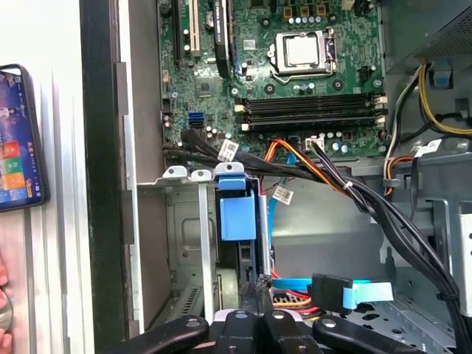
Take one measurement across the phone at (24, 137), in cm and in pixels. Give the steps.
Real size ≈ 16.4 cm
Endpoints: (24, 67), (24, 207)
Size in pixels = 207 − 67 = 140 px
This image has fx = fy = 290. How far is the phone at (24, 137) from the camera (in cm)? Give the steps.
Distance = focal length × real size / size in pixels = 290 × 16.4 / 140 = 34.0 cm
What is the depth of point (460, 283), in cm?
17.4
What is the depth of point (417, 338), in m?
0.220
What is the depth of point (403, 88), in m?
0.326
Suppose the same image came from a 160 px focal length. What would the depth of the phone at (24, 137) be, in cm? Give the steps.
Distance = focal length × real size / size in pixels = 160 × 16.4 / 140 = 18.7 cm
